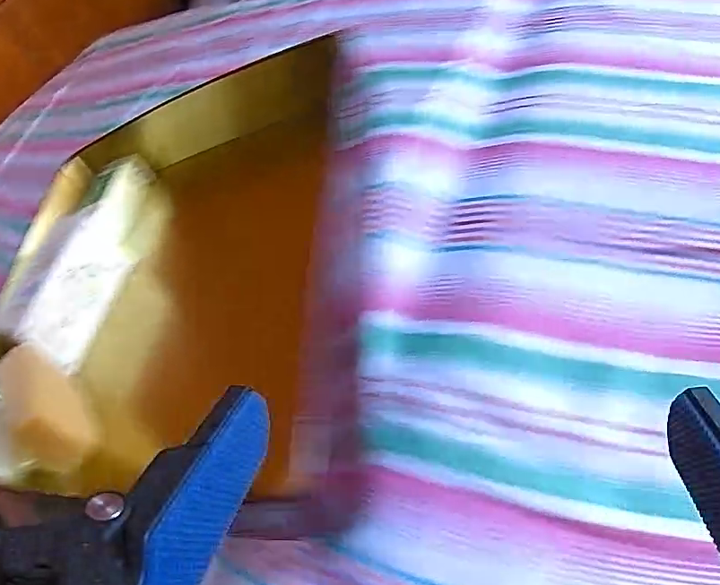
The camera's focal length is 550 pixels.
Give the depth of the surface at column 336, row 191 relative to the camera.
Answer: 9.6 in
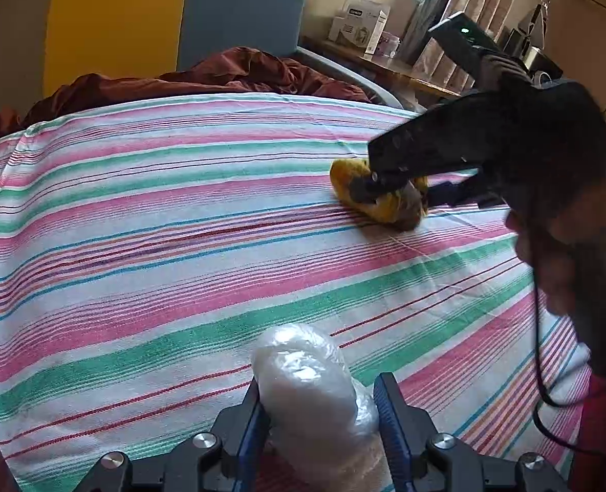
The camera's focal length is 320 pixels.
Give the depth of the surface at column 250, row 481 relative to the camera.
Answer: 2.5 in
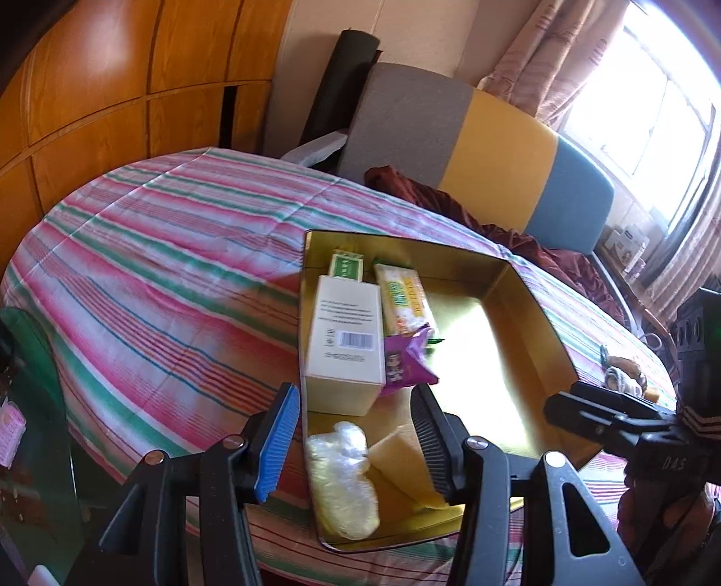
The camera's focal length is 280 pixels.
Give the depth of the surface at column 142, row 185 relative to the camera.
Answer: 14.4 in
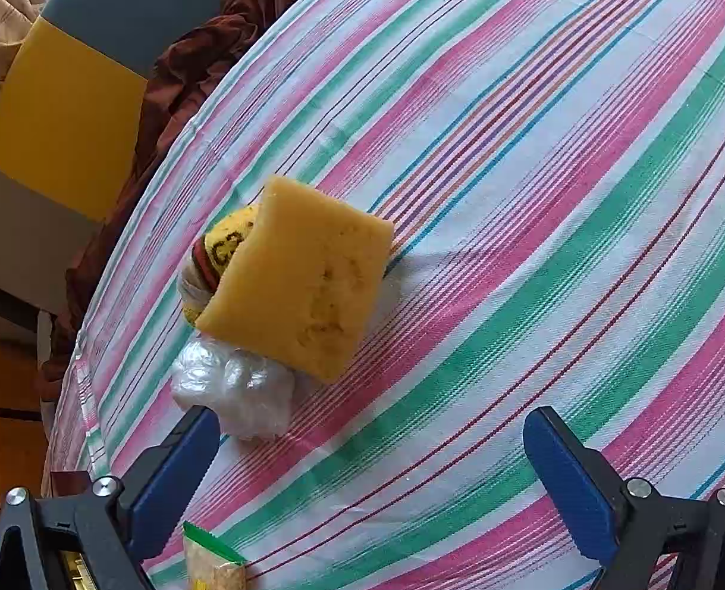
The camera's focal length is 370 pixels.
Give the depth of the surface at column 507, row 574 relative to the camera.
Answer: 3.9 in
